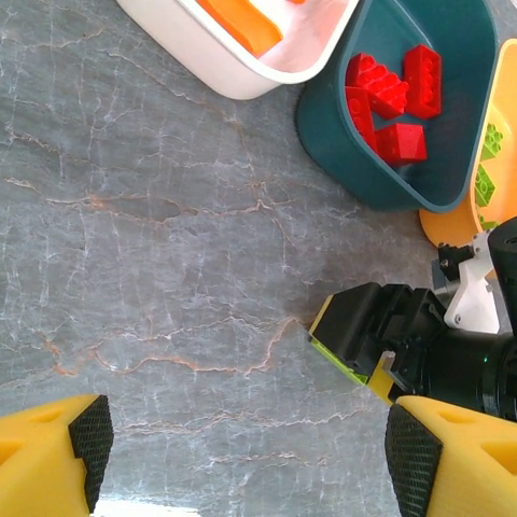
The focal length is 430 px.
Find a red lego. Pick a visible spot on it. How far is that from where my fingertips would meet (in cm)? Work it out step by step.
Where the fingertips would meet: pixel (248, 416), depth: about 9.4 cm
Red lego: pixel (422, 61), depth: about 41.9 cm
Forward = object depth - fingertip depth = 41.9 - 9.4 = 32.5 cm
Right of the fingertips: about 17.7 cm
Down from the fingertips: about -23.2 cm
Total distance = sqrt(forward^2 + right^2 + down^2) = sqrt(32.5^2 + 17.7^2 + (-23.2)^2) = 43.7 cm
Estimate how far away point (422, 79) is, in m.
0.415
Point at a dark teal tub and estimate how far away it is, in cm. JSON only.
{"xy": [386, 27], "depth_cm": 42.4}
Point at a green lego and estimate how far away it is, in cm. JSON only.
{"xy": [484, 187], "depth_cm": 47.5}
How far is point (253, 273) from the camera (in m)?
0.319
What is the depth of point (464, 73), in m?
0.428
